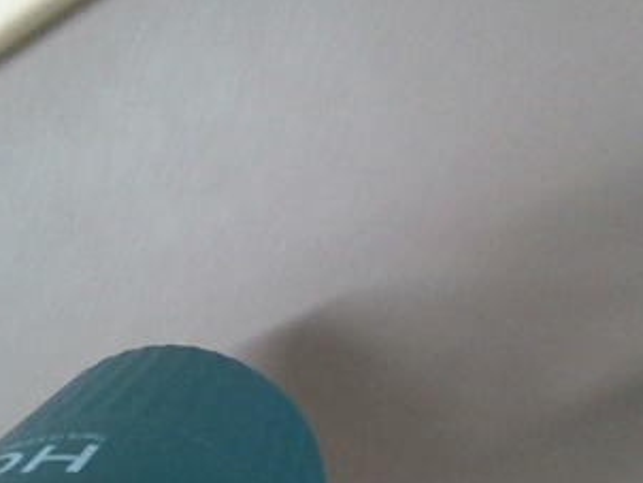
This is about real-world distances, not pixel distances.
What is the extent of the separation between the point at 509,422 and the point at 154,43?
6.95 inches

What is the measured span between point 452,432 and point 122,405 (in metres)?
0.16

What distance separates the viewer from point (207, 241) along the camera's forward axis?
290 millimetres

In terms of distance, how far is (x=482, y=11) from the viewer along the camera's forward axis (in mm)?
271

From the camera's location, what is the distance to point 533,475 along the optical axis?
0.28 metres

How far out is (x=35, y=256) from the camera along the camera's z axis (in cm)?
29.8

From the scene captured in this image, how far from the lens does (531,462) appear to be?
28.1 centimetres

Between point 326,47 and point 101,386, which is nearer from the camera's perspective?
point 101,386

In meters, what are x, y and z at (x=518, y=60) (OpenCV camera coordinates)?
(0.064, -0.058, 0.271)

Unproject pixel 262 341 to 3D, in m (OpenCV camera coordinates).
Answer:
(-0.020, 0.036, 0.290)

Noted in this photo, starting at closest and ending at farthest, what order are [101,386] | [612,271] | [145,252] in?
[101,386] → [612,271] → [145,252]

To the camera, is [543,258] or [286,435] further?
[543,258]

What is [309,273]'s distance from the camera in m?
0.29

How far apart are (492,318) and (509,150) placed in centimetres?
5.6

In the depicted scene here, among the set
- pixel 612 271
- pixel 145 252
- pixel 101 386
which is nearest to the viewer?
pixel 101 386

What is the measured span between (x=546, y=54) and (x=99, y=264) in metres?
0.17

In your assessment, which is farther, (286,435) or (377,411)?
(377,411)

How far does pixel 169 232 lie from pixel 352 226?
64mm

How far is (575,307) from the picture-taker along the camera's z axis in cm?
27.5

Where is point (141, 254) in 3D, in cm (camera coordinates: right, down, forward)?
(-6.3, 0.5, 29.3)

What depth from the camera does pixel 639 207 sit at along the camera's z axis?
0.27 m

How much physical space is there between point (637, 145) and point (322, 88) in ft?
0.34

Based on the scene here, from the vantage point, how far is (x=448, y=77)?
0.899ft
